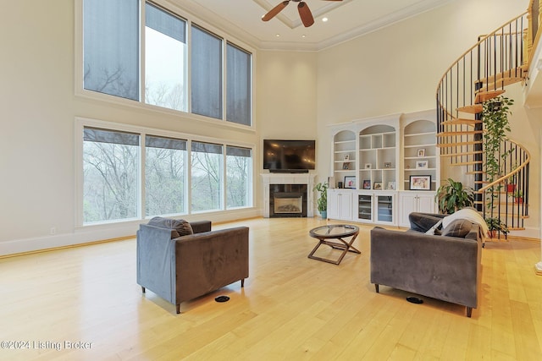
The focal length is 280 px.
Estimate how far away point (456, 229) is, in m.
2.67
